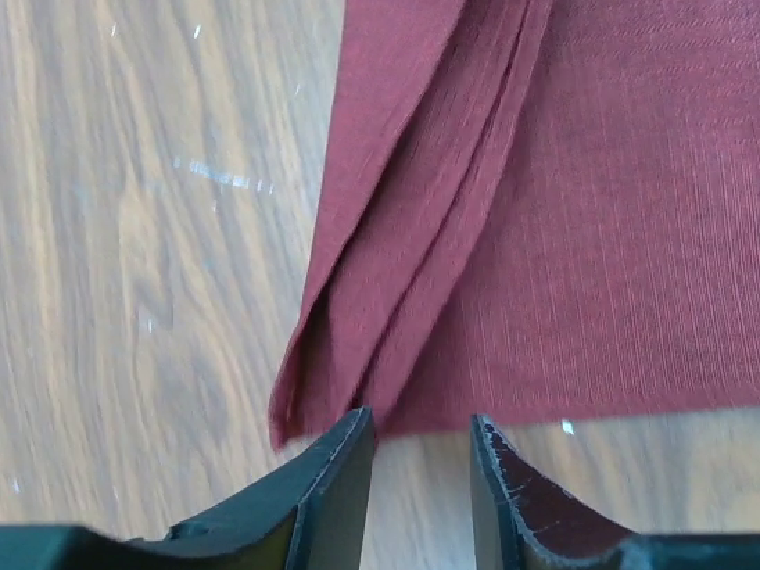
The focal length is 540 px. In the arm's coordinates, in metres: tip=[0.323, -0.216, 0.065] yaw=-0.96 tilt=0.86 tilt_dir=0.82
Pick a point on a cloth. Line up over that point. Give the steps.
Cloth: at (599, 207)
Where the gripper would land: (456, 404)
Error right in the picture ≈ 0.049 m
Error up in the picture ≈ 0.070 m
Picture right, in the arm's axes = (cos(yaw), sin(yaw)) = (cos(-0.96), sin(-0.96)) = (0.574, -0.819)
Picture up, in the arm's axes = (-sin(yaw), cos(yaw)) = (0.819, 0.574)
Move = error right × picture right + error up × picture up = 0.049 × (0.574, -0.819) + 0.070 × (0.819, 0.574) = (0.085, 0.000) m
Goal = tip + move = (0.323, -0.216) + (0.085, 0.000) = (0.408, -0.216) m
Length of the move = √(0.085² + 0.000²) = 0.085 m
Lined up before moving (within 0.02 m)? 0.085 ≥ 0.02, so no
